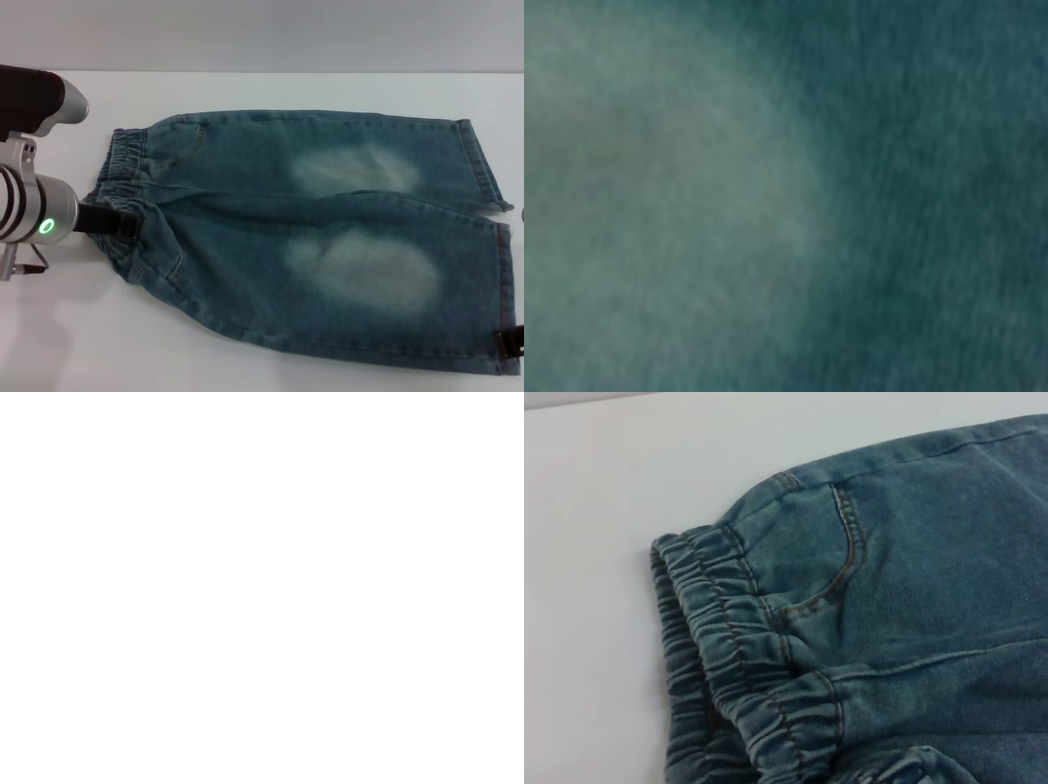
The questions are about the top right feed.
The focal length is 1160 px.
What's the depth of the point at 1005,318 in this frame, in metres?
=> 0.221
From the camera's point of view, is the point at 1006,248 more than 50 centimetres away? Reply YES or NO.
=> NO.
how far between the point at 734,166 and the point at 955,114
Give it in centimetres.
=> 4.6
